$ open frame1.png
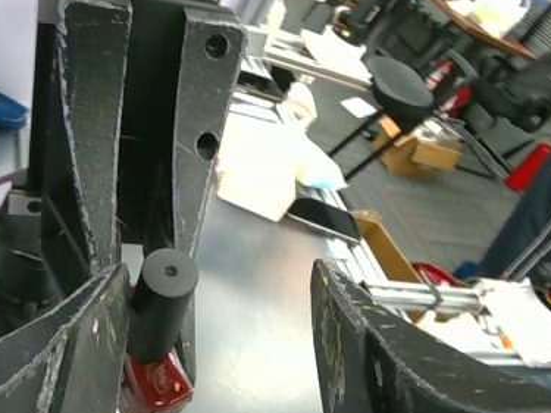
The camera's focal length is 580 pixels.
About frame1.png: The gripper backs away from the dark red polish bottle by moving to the right.
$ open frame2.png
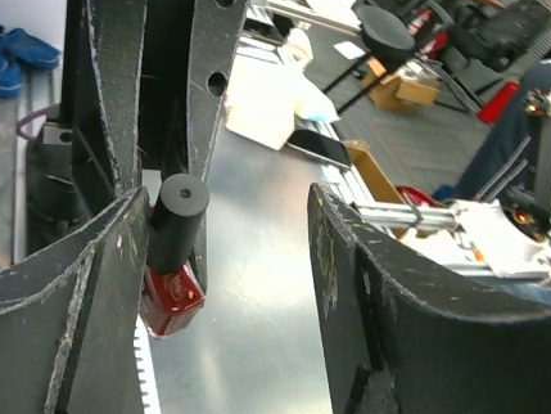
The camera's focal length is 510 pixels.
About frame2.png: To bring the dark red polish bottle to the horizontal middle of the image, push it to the right.
